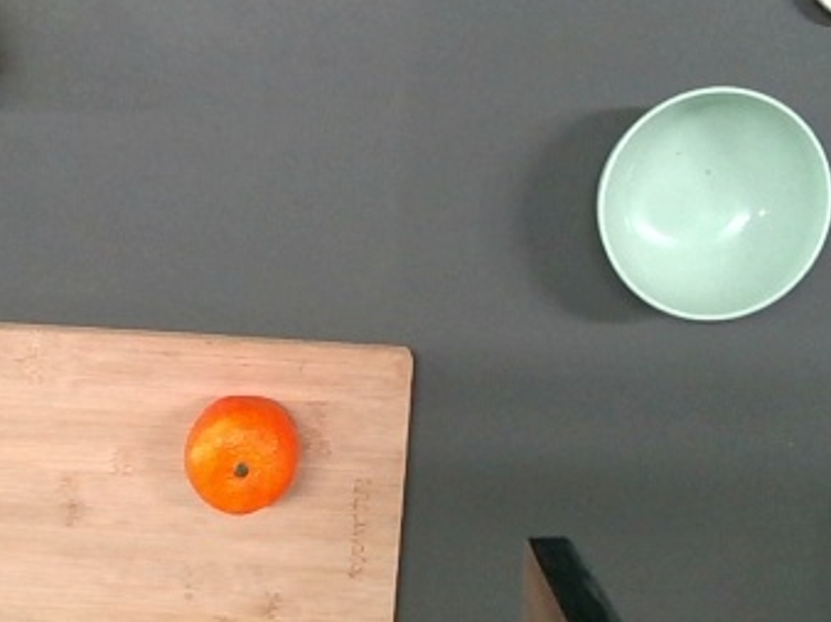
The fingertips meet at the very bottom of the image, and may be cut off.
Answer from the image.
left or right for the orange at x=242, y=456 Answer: left
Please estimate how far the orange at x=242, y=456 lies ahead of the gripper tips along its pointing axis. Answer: 382 millimetres
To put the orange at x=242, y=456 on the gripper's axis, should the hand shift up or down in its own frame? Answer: down
